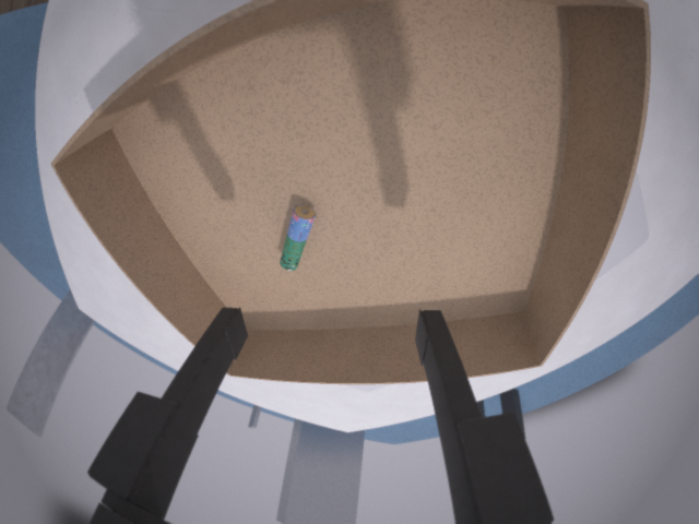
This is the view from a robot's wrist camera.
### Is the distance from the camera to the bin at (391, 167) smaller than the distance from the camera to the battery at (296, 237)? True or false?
True

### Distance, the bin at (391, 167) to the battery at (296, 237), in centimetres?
It comes to 7.4 centimetres.

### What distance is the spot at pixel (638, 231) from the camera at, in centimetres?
I'd estimate 14.8 centimetres.

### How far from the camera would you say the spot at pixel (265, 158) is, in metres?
I'd say 0.153 metres.

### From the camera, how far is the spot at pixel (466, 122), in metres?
It's 0.125 metres away.

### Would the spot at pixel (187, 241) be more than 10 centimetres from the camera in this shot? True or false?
True

